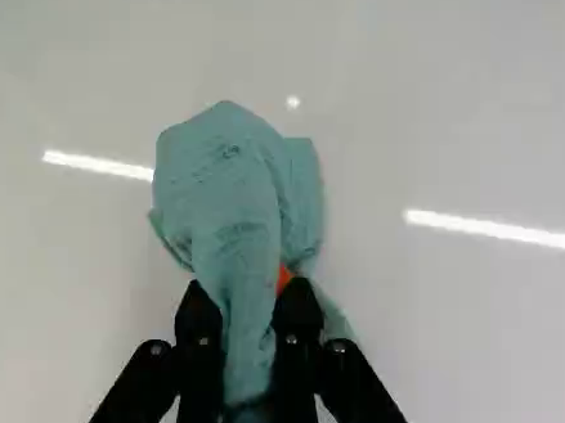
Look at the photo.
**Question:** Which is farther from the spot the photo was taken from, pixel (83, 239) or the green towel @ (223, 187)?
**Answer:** Pixel (83, 239)

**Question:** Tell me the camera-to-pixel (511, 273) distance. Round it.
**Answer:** 22cm

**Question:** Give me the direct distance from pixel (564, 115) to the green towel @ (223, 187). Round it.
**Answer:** 29cm

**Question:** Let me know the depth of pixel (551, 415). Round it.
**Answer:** 19cm

